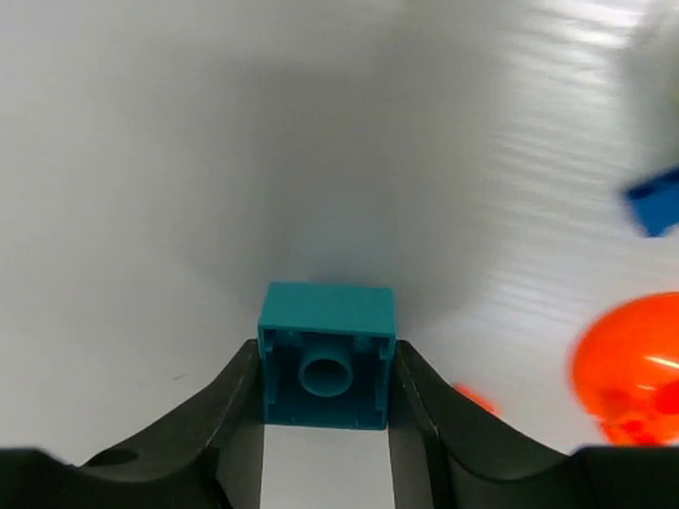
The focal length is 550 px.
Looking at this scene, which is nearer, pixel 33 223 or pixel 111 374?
pixel 33 223

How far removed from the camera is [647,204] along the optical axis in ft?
0.395

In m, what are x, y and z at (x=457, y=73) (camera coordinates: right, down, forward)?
(0.026, -0.039, 0.119)

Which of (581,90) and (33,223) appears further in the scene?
(33,223)

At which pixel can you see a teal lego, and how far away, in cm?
(325, 311), 12.9 cm

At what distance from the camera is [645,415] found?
5.51 inches

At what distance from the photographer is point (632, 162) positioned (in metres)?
0.122

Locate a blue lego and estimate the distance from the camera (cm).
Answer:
[670,198], 11.9 cm

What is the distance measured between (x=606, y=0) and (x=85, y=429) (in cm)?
20.3

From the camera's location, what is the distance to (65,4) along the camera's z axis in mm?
125

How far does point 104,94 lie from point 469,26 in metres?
0.087

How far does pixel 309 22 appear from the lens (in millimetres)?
119

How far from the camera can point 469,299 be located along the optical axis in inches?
5.70

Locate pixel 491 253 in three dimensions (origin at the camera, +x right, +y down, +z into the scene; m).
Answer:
(0.038, 0.000, 0.138)

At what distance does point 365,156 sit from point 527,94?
3.8cm

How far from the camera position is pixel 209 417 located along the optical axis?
90 millimetres

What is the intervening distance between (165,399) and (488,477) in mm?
148

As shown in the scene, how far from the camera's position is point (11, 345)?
17.9 cm

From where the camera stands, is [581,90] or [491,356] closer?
[581,90]
